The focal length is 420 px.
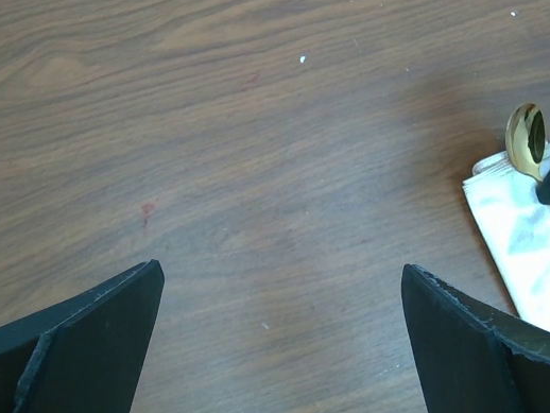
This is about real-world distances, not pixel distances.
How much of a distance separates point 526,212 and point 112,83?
0.346 m

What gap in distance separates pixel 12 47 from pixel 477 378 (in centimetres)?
40.4

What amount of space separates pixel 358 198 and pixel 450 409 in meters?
0.234

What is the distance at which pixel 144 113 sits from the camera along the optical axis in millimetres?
339

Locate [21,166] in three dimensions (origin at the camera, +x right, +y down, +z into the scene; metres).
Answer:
(-0.198, -0.032, 0.335)

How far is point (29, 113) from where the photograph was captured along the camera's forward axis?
1.117ft

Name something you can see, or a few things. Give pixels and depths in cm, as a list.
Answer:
- spoon [529, 138]: 28.6 cm

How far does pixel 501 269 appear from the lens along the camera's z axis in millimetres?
309

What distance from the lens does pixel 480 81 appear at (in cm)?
33.7

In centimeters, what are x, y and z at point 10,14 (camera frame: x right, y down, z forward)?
(-21.8, -15.9, 35.3)

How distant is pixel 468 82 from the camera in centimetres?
33.7

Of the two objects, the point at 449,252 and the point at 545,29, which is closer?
the point at 449,252

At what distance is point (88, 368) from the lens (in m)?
0.100

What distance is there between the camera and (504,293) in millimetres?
313

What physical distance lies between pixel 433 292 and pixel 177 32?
1.033ft

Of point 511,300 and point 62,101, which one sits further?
point 62,101

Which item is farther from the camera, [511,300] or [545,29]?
[545,29]

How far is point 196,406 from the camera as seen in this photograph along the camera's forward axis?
30.6 cm
